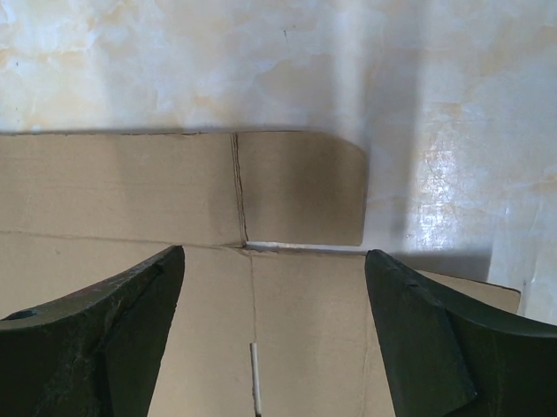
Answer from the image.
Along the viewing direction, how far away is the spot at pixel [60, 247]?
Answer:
approx. 8.1 inches
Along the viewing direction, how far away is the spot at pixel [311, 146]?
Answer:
approx. 6.2 inches
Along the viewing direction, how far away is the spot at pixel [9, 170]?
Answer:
approx. 7.7 inches
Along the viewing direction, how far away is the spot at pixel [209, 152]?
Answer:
approx. 6.6 inches
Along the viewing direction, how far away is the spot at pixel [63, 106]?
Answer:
approx. 6.9 inches
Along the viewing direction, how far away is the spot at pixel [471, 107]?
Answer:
approx. 5.5 inches
